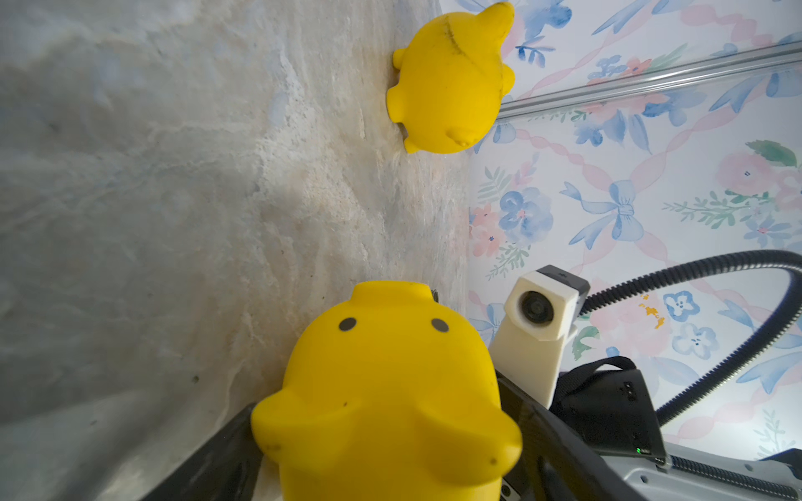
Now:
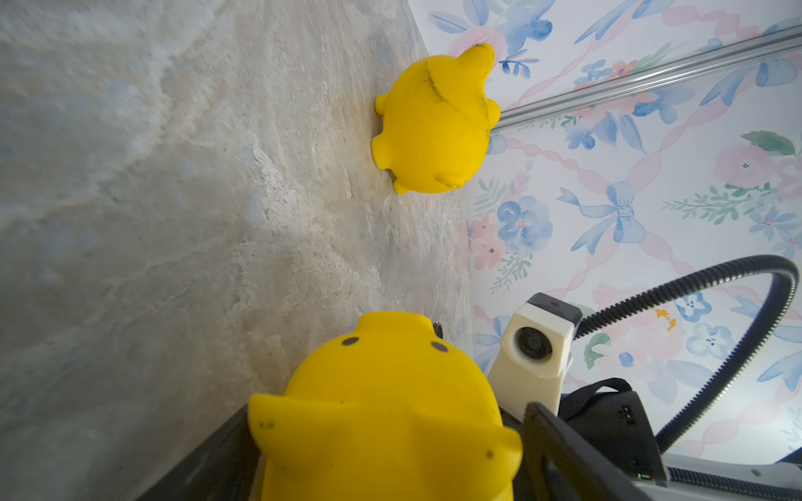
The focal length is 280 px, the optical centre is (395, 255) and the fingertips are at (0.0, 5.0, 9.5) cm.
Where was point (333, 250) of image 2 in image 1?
[344, 180]
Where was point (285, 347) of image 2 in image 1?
[296, 251]
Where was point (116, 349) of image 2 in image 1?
[152, 187]
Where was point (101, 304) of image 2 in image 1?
[142, 142]
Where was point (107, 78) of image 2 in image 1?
out of view
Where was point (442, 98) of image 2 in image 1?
[460, 50]
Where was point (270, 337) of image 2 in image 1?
[283, 236]
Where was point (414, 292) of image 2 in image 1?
[414, 252]
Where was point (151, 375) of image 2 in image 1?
[181, 225]
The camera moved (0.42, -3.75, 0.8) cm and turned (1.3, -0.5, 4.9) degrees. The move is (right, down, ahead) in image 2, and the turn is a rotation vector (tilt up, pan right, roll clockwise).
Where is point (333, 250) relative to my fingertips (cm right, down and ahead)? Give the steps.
Match in image 1: (344, 180)
Lens distortion: small, but non-square pixels can throw off triangulation
Depth ≈ 18.6 cm
Right of the camera = (x - centre x) * depth / focal length = (333 - 395) * 18.6 / 280 = -4.1 cm
Down from the camera = (y - centre y) * depth / focal length = (250 - 255) * 18.6 / 280 = -0.3 cm
Offset = (right, down, depth) - fingertips = (-4.1, -0.3, 18.6) - (0.0, 5.0, 9.5) = (-4.1, -5.3, 9.1) cm
Between the fingers? no
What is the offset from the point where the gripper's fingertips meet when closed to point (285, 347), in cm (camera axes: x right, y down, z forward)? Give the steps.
Match in image 1: (296, 251)
Lens distortion: small
Without the rotation = (296, 251) rotated by (-1.3, 0.5, -4.9) degrees = (299, 266)
Disparity in y = 266 - 347 = -81 px
Pixels from centre = 266 - 255 = 11 px
Depth = (focal length * move down - pixels from centre * move ahead) / disparity = (280 * (-3.75) - 11 * 0.8) / (-81) = (-1050 - 8.8) / (-81) = -1058.8 / (-81) = 13.1 cm
Right of the camera ≈ -5.1 cm
Down from the camera ≈ 4.0 cm
Offset = (right, down, depth) - fingertips = (-5.1, 4.0, 13.1) - (0.0, 5.0, 9.5) = (-5.1, -1.0, 3.6) cm
Between the fingers? no
